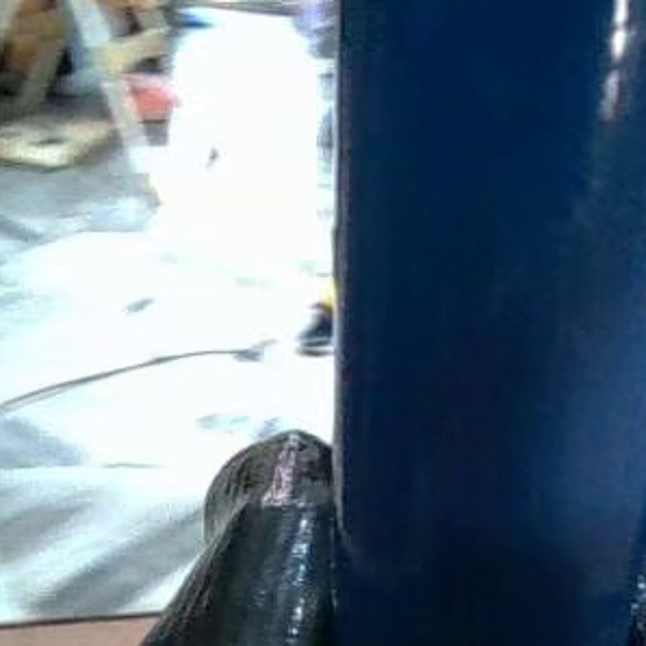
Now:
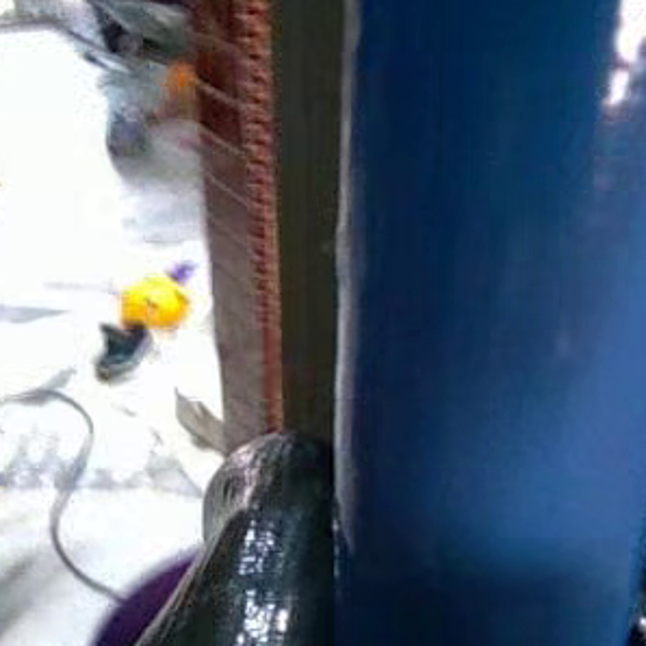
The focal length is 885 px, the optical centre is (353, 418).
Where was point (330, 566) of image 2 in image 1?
on the gripper
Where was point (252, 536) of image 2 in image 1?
on the gripper
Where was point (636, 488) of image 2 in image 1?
on the gripper
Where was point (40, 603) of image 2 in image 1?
hidden
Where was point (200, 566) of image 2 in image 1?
on the gripper
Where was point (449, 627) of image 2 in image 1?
on the gripper
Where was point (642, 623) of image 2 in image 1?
on the gripper
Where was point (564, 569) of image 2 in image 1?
on the gripper
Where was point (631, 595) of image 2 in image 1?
on the gripper
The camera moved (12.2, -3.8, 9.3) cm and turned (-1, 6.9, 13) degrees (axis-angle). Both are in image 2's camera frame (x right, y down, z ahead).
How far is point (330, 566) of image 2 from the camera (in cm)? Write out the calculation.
Match in image 1: it moves with the camera, so can't triangulate
Depth ≈ 6.3 cm
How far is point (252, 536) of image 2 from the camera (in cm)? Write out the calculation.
Match in image 1: it moves with the camera, so can't triangulate
Depth ≈ 6.4 cm
